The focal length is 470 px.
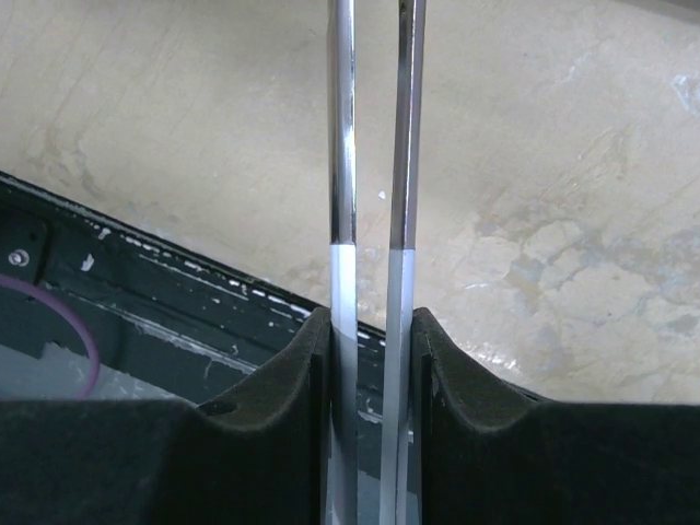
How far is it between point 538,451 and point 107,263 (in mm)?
404

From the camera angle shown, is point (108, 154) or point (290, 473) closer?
point (290, 473)

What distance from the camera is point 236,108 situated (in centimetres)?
35.3

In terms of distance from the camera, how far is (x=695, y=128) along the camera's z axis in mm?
314

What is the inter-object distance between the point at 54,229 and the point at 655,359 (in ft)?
1.581

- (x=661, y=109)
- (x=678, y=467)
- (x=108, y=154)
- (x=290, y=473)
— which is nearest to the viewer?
(x=678, y=467)

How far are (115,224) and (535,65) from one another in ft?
1.108

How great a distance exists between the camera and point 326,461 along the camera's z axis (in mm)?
109

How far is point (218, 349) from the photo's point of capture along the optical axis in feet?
1.265

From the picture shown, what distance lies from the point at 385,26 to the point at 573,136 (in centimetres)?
15.3

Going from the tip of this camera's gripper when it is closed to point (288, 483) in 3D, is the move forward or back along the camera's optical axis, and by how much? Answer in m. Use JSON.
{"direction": "back", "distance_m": 0.084}

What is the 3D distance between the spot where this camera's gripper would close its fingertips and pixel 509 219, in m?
0.228

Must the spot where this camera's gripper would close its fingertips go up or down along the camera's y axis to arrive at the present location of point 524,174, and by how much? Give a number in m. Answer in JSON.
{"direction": "up", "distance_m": 0.082}

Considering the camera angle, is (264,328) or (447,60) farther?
(264,328)

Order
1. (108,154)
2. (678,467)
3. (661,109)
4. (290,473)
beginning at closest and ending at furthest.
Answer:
1. (678,467)
2. (290,473)
3. (661,109)
4. (108,154)

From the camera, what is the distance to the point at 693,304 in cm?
33.6

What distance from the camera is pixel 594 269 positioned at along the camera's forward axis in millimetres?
341

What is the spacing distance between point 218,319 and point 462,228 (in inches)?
8.02

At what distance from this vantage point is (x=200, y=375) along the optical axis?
387mm

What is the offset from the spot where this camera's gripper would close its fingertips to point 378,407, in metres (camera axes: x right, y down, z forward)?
(0.016, 0.098, 0.228)

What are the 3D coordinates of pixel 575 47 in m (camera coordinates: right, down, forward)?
(0.156, -0.148, 0.316)

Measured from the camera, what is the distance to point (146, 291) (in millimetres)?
385

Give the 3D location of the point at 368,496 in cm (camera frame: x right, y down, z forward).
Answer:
(1.5, 19.6, 39.1)

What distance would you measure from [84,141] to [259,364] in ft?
0.716

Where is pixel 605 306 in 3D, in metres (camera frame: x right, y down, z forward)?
(0.194, 0.034, 0.345)

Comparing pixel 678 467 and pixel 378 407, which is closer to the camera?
pixel 678 467

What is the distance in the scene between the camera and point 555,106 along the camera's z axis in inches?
12.78
